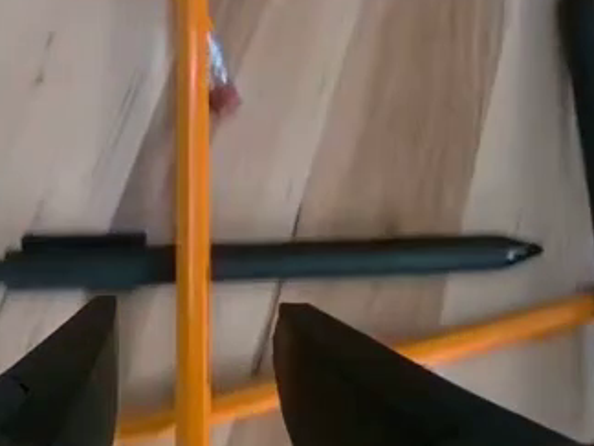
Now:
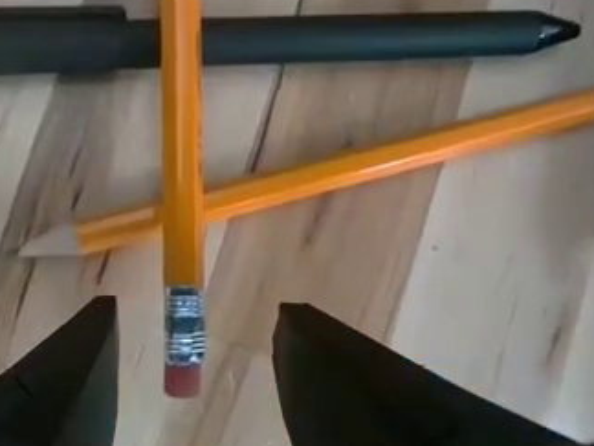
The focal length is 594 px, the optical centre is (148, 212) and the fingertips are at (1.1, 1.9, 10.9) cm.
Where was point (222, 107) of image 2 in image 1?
[228, 316]
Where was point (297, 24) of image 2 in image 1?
[293, 246]
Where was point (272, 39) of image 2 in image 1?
[271, 259]
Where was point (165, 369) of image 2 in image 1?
out of view
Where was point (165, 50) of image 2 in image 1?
[180, 263]
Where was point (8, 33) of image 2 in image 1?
[45, 256]
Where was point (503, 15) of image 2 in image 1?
[473, 239]
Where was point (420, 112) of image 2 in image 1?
[405, 321]
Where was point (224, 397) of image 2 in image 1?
out of view
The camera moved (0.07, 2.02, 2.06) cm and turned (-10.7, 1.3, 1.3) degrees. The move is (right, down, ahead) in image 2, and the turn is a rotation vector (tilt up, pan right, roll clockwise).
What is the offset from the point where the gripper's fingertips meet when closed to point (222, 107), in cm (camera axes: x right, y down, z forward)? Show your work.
Same point in image 1: (228, 316)
Lens distortion: small
Without the rotation = (228, 316) rotated by (10.7, -1.3, -1.3) degrees = (214, 202)
Parallax in y = 202 - 107 = 95 px
Pixels from centre = 202 - 212 = -10 px
Depth = (focal length * move down - pixels from centre * move ahead) / parallax = (594 * 2.02 - (-10) * 2.06) / 95 = (1199.88 - (-20.6)) / 95 = 1220.48 / 95 = 12.8 cm
Right of the camera = (x - centre x) * depth / focal length = (222 - 148) * 12.8 / 594 = 1.6 cm
Down from the camera = (y - centre y) * depth / focal length = (107 - 212) * 12.8 / 594 = -2.3 cm
From the fingertips = (right, down, depth) - fingertips = (1.6, -2.3, 12.8) - (1.1, 1.9, 10.9) = (0.5, -4.2, 1.9) cm
Is that point where the fingertips would close? no
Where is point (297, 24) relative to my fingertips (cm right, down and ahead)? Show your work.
Same point in image 1: (293, 246)
Lens distortion: small
Without the rotation = (293, 246) rotated by (10.7, -1.3, -1.3) degrees = (279, 132)
Parallax in y = 132 - 24 = 108 px
Pixels from centre = 132 - 212 = -80 px
Depth = (focal length * move down - pixels from centre * move ahead) / parallax = (594 * 2.02 - (-80) * 2.06) / 108 = (1199.88 - (-164.8)) / 108 = 1364.68 / 108 = 12.6 cm
Right of the camera = (x - centre x) * depth / focal length = (297 - 148) * 12.6 / 594 = 3.2 cm
Down from the camera = (y - centre y) * depth / focal length = (24 - 212) * 12.6 / 594 = -4.0 cm
From the fingertips = (right, down, depth) - fingertips = (3.2, -4.0, 12.6) - (1.1, 1.9, 10.9) = (2.1, -5.9, 1.7) cm
Is that point where the fingertips would close? no
